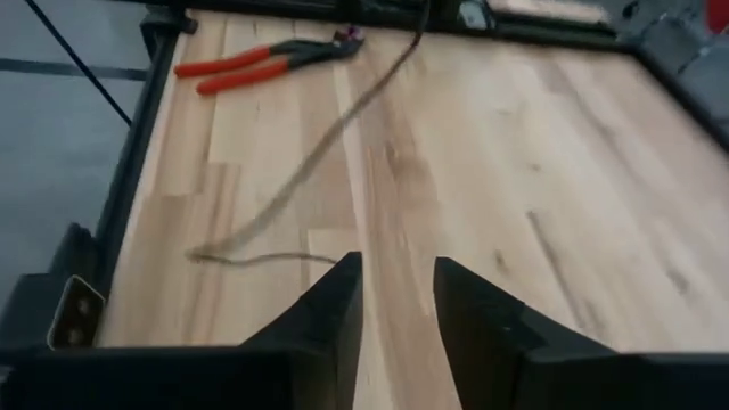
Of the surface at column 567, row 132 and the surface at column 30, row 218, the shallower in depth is the surface at column 567, row 132.
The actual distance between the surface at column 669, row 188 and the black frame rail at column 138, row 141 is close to 586 millimetres.
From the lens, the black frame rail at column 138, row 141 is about 337 millimetres away.
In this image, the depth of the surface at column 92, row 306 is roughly 227 millimetres.
